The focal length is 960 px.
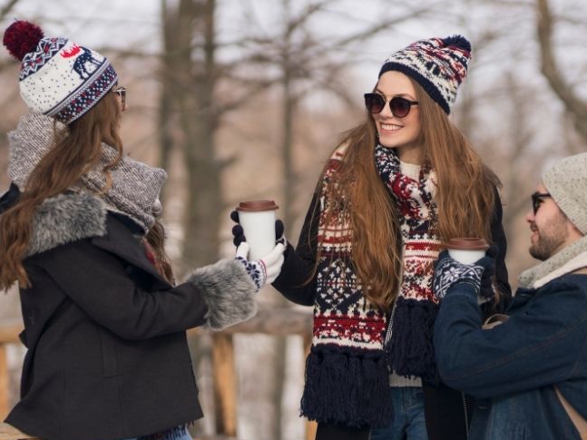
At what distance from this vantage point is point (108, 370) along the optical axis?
7.26 feet

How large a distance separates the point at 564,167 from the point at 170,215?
12559 mm

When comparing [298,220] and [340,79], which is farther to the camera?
[298,220]

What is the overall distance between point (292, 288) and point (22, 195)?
2.68 ft

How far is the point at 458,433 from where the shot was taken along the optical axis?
2.40 meters

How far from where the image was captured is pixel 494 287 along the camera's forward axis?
2415 mm

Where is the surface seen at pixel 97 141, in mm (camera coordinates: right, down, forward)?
(-447, -181, 2231)

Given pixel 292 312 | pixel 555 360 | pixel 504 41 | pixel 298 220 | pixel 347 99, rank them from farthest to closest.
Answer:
pixel 298 220
pixel 504 41
pixel 347 99
pixel 292 312
pixel 555 360

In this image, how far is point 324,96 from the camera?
34.6 ft

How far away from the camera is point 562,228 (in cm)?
221

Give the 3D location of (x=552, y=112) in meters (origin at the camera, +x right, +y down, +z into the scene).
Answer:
(4.14, -1.73, 15.24)

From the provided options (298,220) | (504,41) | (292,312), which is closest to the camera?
(292,312)

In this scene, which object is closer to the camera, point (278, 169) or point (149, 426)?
point (149, 426)

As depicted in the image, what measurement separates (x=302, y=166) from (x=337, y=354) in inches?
585

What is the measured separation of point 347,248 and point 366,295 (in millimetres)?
134

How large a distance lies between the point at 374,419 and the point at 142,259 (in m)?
0.71

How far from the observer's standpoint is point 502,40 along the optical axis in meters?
11.6

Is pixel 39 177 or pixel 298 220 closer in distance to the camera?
pixel 39 177

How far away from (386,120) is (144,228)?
0.72m

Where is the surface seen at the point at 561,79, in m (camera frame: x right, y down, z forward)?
(2.65, -1.39, 9.40)

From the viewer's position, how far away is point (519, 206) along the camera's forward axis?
12.3 m

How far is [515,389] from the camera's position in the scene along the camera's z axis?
2093mm

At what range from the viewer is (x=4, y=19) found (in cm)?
795
